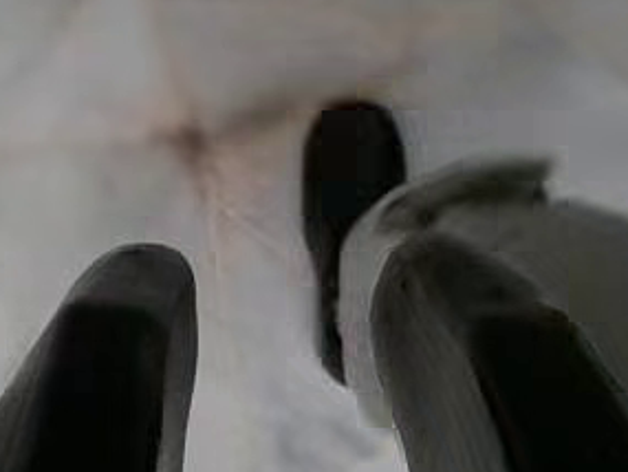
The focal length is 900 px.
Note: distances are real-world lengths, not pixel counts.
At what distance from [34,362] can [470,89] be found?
57.3cm

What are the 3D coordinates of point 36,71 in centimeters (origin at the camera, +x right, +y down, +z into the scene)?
(-19.9, -11.8, 62.9)

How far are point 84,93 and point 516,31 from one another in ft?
0.99

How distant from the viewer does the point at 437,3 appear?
616 millimetres

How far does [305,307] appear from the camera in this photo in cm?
65.8

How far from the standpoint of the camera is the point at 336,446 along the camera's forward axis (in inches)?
26.63

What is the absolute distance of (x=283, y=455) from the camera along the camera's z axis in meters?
0.68

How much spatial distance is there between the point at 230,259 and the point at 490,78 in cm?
22.0

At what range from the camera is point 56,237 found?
0.65m

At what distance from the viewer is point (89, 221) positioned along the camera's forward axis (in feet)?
2.13

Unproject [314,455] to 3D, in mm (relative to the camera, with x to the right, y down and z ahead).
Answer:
(-1, 163, 678)

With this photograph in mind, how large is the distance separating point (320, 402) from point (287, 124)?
0.20 metres

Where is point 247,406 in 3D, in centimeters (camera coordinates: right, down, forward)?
(-5.0, 12.7, 67.3)

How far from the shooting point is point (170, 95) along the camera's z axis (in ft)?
2.07

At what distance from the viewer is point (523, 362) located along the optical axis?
71 mm

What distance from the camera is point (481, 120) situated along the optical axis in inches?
24.80

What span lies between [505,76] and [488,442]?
580 millimetres

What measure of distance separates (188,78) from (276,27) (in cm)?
7.1
